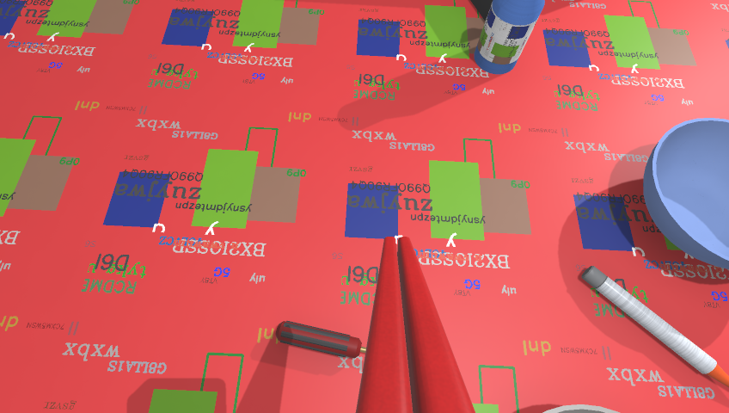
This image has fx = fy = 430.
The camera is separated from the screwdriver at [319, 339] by 32.4 centimeters.
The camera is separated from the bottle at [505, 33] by 41.2 centimeters.
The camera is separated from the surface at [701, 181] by 40.5 centimeters.
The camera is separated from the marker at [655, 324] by 33.9 centimeters.
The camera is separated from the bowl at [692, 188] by 40.3 centimeters.
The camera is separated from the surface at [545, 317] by 35.2 centimeters.
